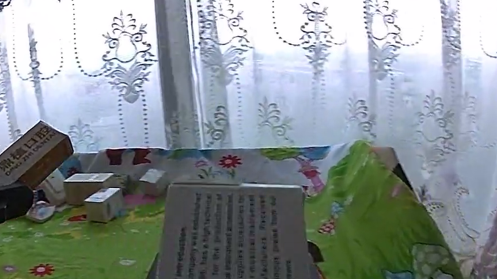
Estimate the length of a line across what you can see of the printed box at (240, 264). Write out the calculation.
Physical span ≈ 4.0 cm
Edges: (156, 263), (314, 266)
Span in pixels = √((314 − 156)² + (266 − 263)²) = 158 px
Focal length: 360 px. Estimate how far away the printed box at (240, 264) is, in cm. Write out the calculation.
Depth = focal length × physical span / span in pixels = 360 × 4.0 / 158 = 9.1 cm
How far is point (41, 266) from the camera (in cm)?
43.7
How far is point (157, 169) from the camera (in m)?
0.729
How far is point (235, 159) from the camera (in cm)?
74.0
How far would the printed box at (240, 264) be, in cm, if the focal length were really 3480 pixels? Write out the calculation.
Depth = focal length × physical span / span in pixels = 3480 × 4.0 / 158 = 88.1 cm
